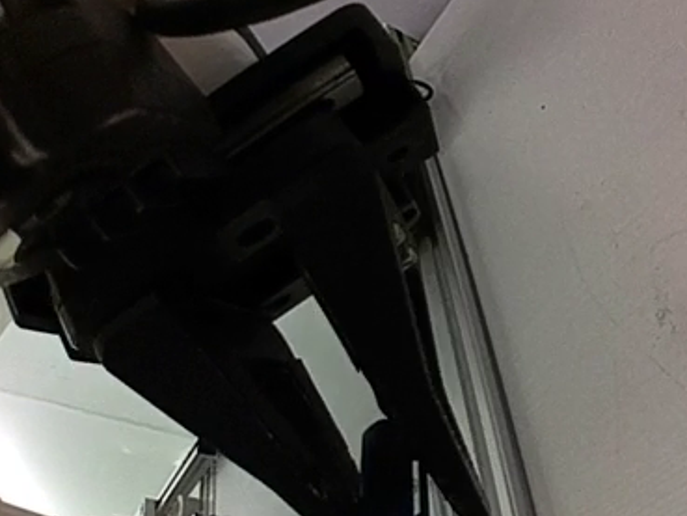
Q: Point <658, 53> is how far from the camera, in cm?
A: From the lens, point <658, 53> is about 32.1 cm away.
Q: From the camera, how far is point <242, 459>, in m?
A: The range from the camera to point <242, 459> is 0.124 m.
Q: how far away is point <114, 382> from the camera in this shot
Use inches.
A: Along the camera's viewing axis, point <114, 382> is 61.9 in out.
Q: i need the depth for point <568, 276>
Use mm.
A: The range from the camera to point <568, 276> is 337 mm.
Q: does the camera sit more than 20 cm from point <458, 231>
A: Yes.
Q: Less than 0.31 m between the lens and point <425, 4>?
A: No.
